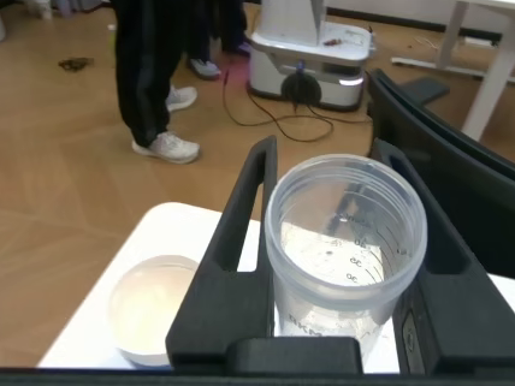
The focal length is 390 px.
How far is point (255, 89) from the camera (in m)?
1.968
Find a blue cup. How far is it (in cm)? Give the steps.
Location: (152, 307)
Opposite edges: (131, 359), (161, 254)
Apparent size = sqrt((161 - 131)^2 + (359 - 254)^2) = 109 px
Actual size: about 7.3 cm
Depth = focal length * actual size / apparent size = 390 * 7.3 / 109 = 26.1 cm
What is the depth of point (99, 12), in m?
2.655
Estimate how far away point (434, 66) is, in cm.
239.4
